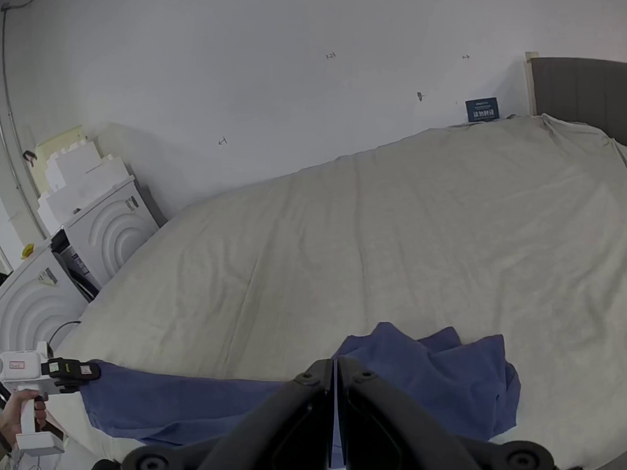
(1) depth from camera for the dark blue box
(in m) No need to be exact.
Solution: The depth is 1.01 metres.
